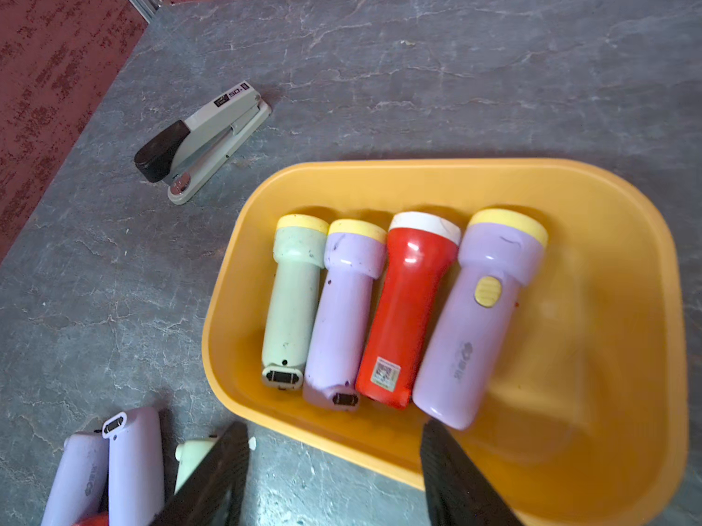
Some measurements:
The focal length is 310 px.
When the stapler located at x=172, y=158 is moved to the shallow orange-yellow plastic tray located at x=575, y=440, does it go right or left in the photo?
right
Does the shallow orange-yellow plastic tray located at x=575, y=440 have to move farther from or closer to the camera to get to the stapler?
farther
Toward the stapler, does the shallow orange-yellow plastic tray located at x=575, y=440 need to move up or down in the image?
up
